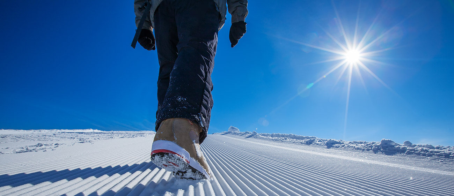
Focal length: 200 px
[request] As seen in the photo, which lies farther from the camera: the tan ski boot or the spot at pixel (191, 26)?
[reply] The spot at pixel (191, 26) lies farther out.
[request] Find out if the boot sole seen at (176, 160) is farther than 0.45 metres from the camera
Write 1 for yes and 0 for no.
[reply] 1
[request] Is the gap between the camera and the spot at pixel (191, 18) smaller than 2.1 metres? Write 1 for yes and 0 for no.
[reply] 1
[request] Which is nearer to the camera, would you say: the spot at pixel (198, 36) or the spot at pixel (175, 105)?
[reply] The nearer one is the spot at pixel (175, 105).
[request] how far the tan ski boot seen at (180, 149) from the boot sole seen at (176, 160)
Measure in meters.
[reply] 0.037 metres
